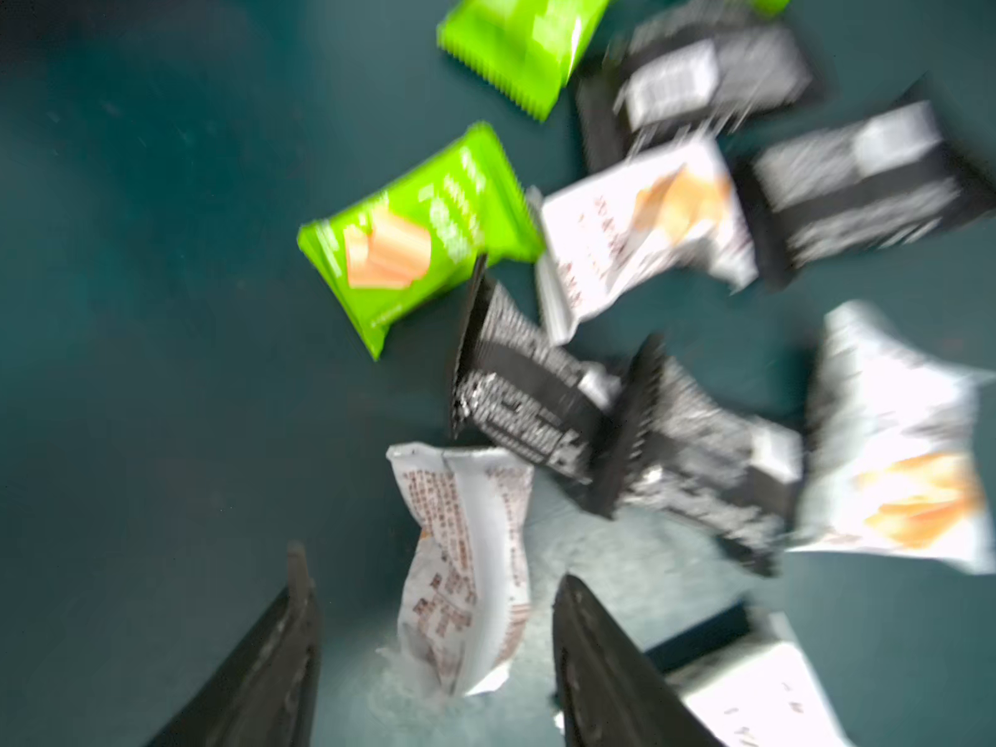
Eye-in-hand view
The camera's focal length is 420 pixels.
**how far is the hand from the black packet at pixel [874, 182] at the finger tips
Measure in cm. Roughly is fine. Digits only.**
20

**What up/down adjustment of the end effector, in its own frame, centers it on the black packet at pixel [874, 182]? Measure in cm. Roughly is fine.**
up: 8

